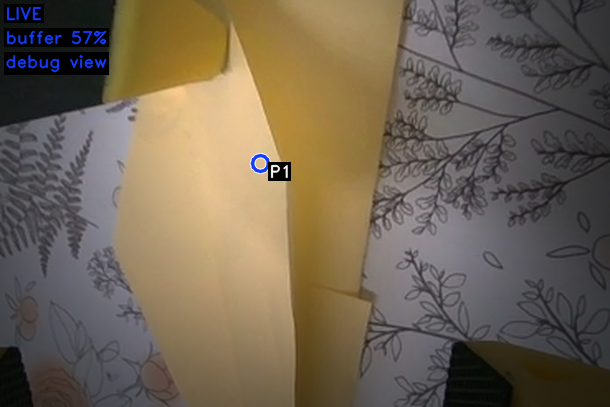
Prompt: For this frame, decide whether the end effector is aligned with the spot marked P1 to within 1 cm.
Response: No

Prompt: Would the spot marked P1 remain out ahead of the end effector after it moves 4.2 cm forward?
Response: Yes

